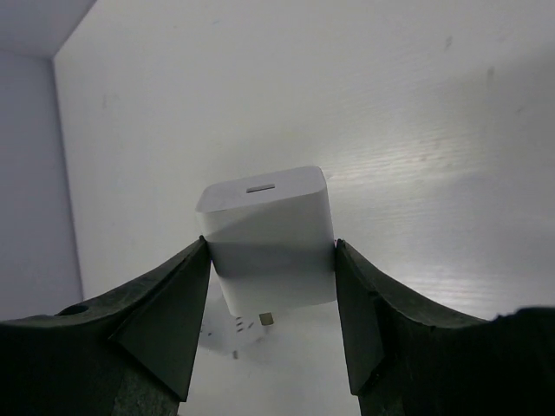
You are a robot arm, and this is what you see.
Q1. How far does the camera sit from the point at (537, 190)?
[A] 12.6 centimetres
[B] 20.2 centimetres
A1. [B]

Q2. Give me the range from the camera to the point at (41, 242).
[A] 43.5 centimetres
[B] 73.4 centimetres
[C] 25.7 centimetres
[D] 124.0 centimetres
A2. [B]

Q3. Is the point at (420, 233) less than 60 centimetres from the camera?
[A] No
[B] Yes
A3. [B]

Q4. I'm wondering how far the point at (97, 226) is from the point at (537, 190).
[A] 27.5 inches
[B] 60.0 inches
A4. [A]

